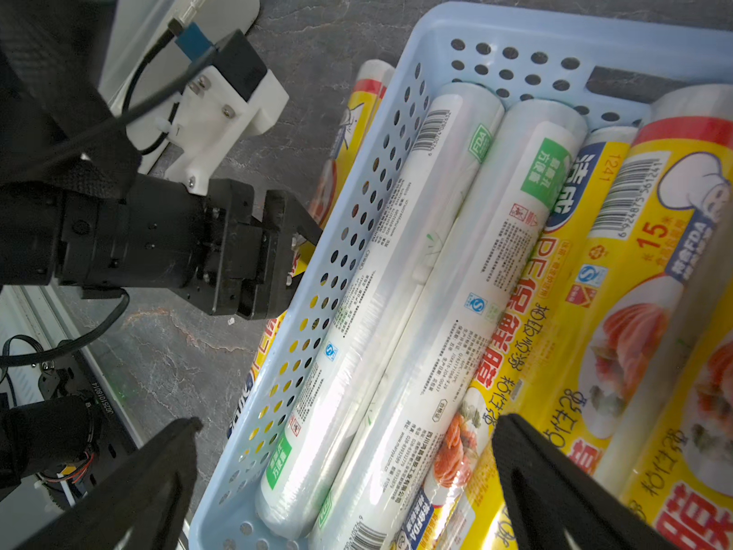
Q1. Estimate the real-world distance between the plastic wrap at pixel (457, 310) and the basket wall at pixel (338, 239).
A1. 3.2 in

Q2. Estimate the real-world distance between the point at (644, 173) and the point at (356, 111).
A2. 6.9 in

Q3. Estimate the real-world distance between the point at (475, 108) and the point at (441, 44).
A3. 1.6 in

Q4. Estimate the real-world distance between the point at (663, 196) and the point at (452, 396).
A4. 5.2 in

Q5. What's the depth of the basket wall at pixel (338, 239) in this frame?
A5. 7.3 in

